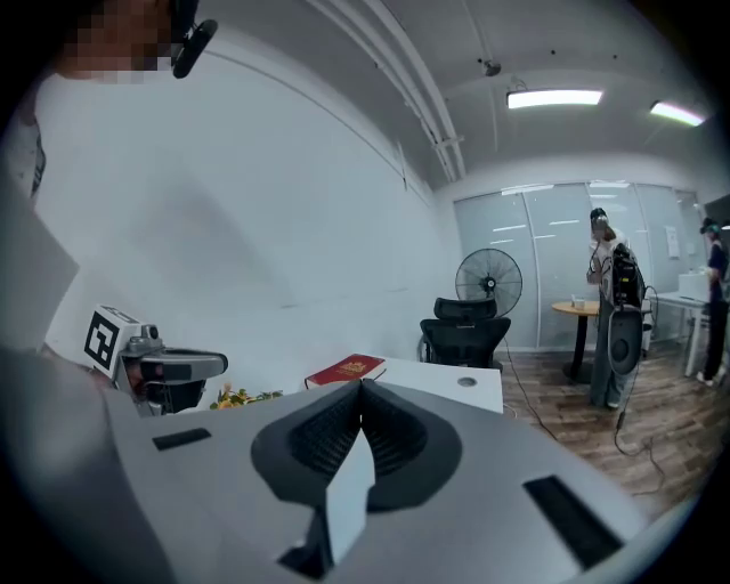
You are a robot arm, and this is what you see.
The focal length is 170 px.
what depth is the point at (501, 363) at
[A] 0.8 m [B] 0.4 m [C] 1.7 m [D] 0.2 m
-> C
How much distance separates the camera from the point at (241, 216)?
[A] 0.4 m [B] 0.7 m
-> A
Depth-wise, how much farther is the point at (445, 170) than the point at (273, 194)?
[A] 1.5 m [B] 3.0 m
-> A
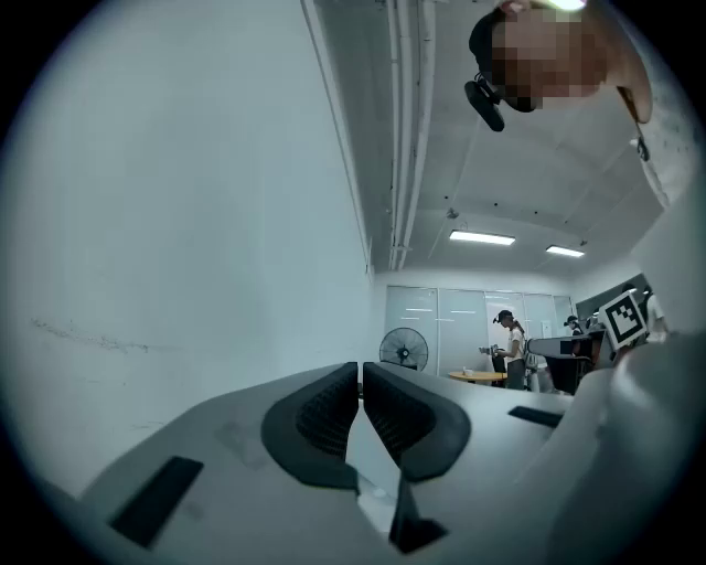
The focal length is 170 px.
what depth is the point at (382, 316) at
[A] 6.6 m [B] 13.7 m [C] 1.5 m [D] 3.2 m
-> D
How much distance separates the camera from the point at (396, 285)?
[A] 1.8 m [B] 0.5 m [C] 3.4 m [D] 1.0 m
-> C
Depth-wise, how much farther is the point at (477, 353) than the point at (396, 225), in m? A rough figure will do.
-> 0.4 m
